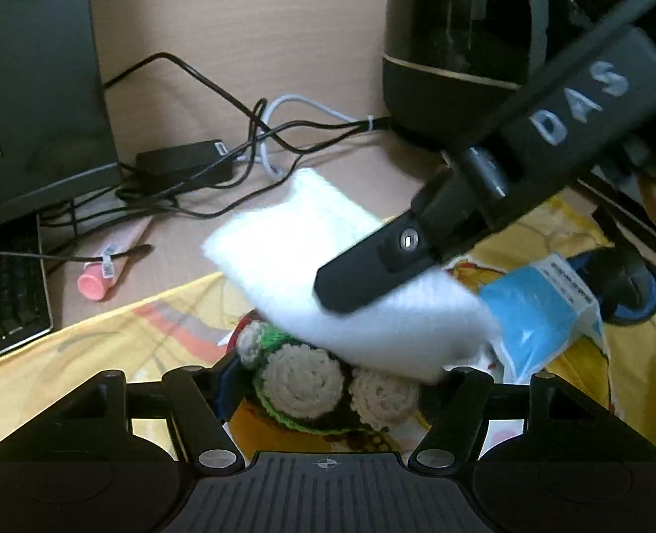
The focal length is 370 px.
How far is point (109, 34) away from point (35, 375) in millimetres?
345

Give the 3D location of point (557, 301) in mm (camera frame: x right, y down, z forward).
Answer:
(151, 24, 213)

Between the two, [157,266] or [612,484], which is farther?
[157,266]

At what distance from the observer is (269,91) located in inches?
16.97

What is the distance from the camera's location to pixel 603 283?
258mm

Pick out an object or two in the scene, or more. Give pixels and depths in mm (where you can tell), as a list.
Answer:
- pale wooden desk (246,24): 364 mm
- white wipe (284,252)
- power brick (182,160): 390 mm
- round black appliance (455,44): 272 mm
- pink tube (110,264): 274 mm
- dark monitor (14,64)

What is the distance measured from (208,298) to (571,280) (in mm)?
272

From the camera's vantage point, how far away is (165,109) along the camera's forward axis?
1.262ft

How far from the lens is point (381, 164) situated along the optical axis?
1.509 feet

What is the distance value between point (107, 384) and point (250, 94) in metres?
0.422

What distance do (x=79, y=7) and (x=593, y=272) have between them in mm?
471

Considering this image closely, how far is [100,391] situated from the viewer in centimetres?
8.0

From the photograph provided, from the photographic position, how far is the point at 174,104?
1.270 feet

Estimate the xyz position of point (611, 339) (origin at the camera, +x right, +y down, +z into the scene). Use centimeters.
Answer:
(23.0, 6.0, 23.4)

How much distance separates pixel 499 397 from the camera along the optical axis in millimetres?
86

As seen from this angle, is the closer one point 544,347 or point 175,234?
point 544,347

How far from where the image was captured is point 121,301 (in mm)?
278

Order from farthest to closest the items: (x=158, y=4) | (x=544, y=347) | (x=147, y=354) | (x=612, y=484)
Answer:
(x=158, y=4) > (x=147, y=354) > (x=544, y=347) > (x=612, y=484)
